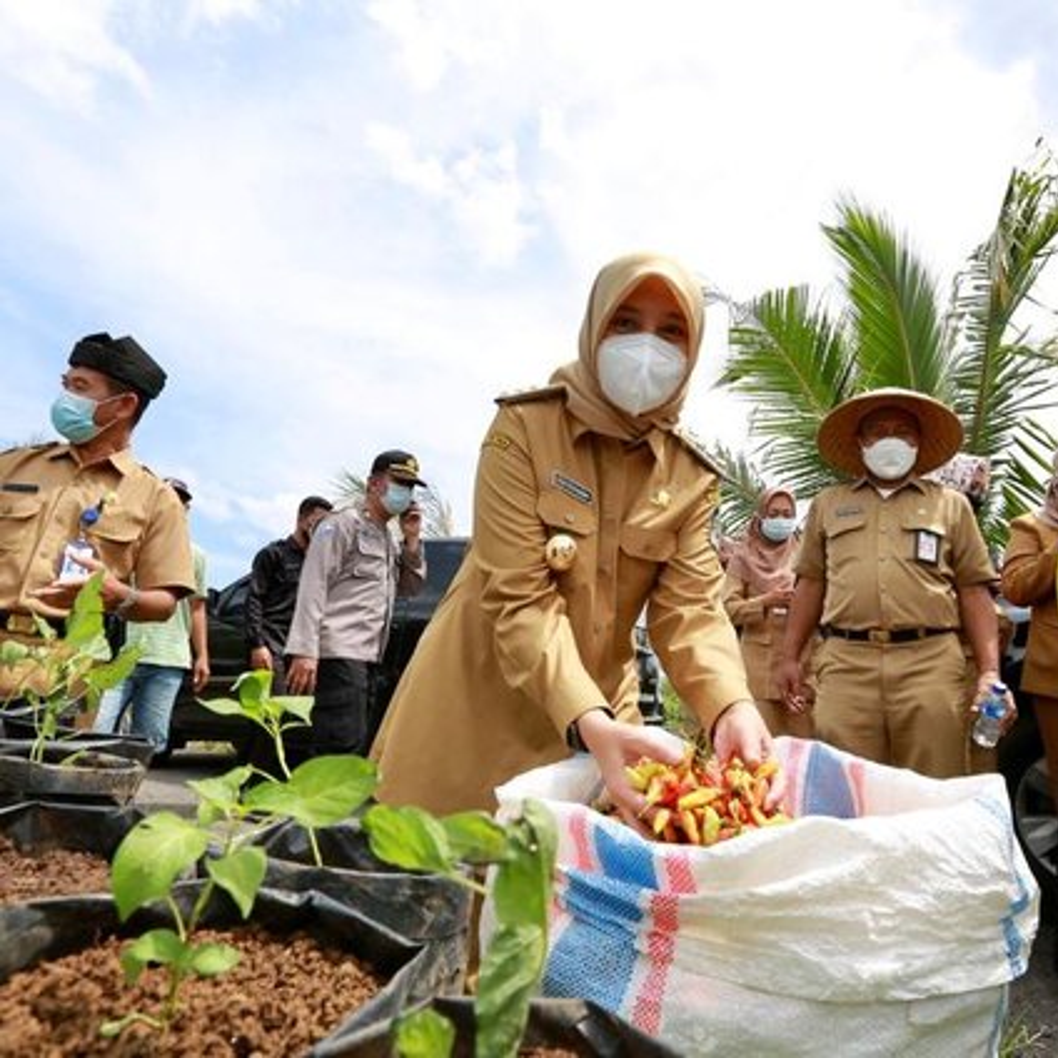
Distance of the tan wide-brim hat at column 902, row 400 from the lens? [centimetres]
About 434.5 cm.
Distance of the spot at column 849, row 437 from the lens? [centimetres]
About 453.0 cm.
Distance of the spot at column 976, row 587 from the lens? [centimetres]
About 423.2 cm.
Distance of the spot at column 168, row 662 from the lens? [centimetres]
About 516.1 cm.
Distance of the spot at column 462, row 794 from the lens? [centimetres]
About 277.3 cm.
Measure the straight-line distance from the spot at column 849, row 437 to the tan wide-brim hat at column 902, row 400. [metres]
About 0.236 m.
